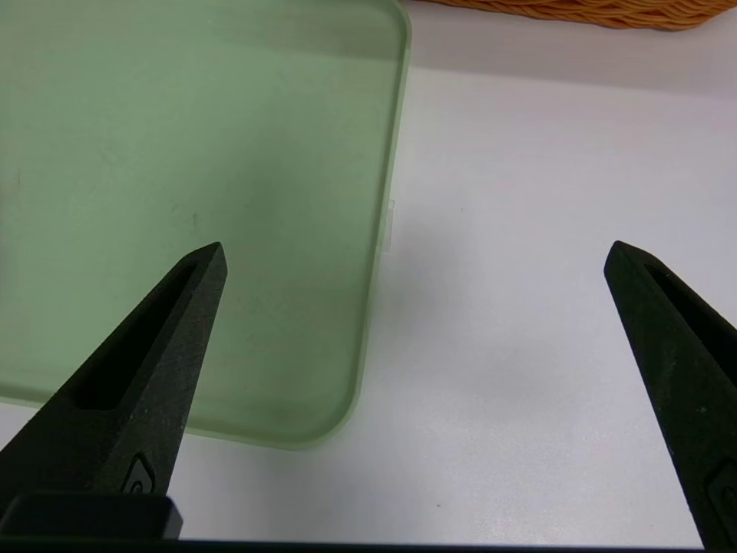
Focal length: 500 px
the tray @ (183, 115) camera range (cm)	30.2
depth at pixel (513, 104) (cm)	29.5
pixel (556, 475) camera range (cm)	25.0
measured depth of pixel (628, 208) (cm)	27.9
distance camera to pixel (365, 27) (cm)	30.9
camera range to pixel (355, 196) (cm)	28.6
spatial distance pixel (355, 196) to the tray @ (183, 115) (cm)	11.8
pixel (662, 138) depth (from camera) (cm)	28.6
